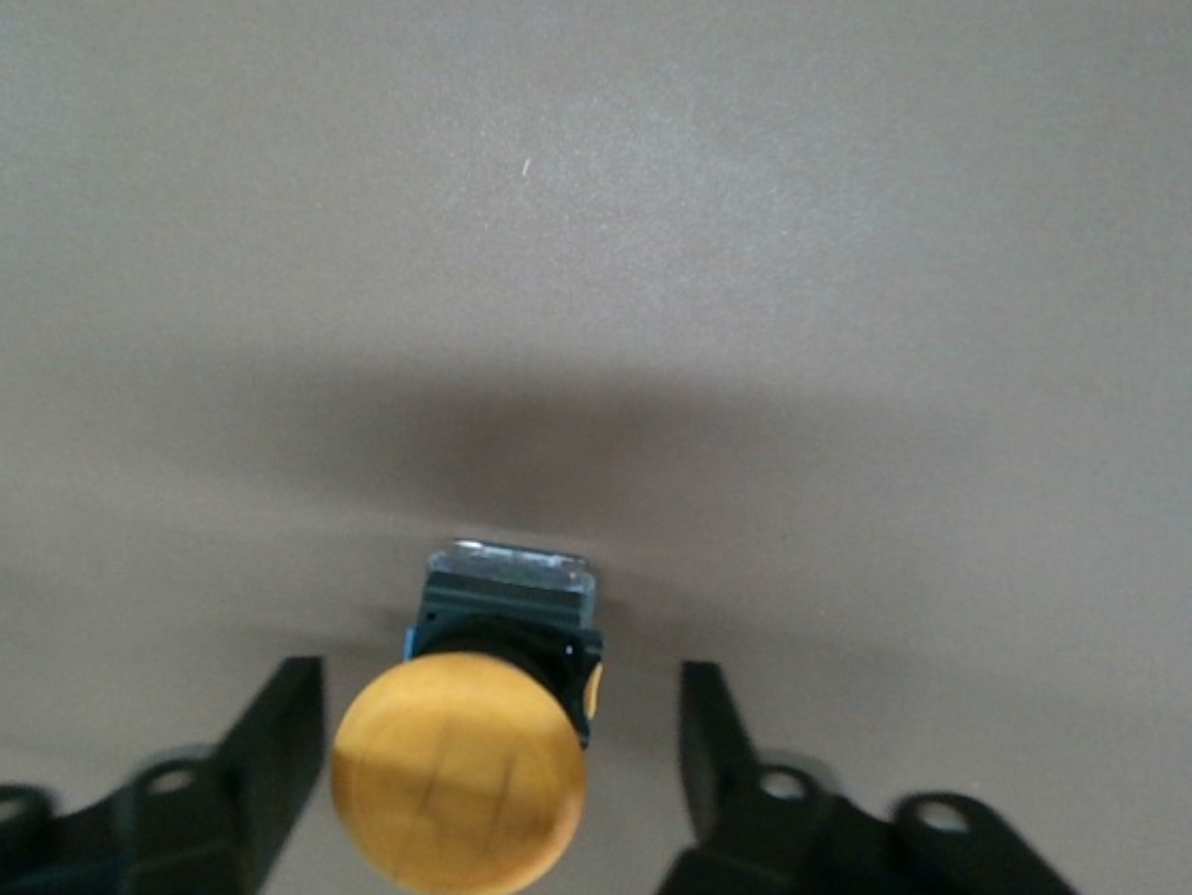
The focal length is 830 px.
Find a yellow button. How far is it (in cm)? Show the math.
Location: (460, 763)
Endpoints: (332, 777), (584, 777)
Apparent size = 584 - 332 = 252 px
Physical size ≈ 3.9 cm
Distance = focal length * physical size / apparent size = 830 * 3.9 / 252 = 12.8 cm
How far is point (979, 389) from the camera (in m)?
0.19
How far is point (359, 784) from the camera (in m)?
0.12
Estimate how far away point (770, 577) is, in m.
0.20
